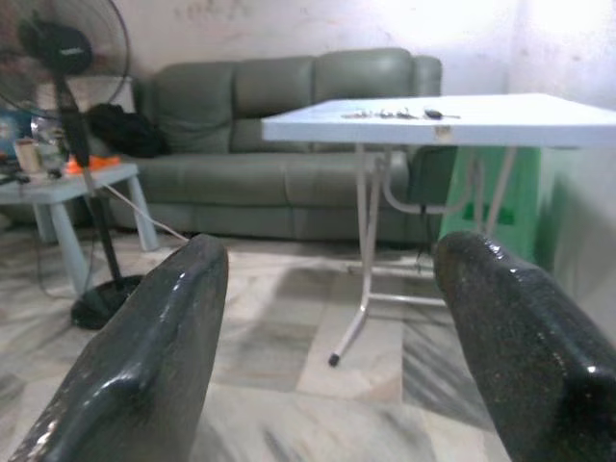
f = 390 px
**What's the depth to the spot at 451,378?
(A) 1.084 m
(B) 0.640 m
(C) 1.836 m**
A

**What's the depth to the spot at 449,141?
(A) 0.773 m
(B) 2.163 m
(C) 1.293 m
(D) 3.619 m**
A

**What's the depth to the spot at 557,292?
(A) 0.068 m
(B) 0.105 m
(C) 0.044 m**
A

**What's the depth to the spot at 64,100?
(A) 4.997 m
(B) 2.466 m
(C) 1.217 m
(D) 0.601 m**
C

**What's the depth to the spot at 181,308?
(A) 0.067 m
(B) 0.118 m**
A

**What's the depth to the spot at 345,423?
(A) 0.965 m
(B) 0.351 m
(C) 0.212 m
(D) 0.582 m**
A

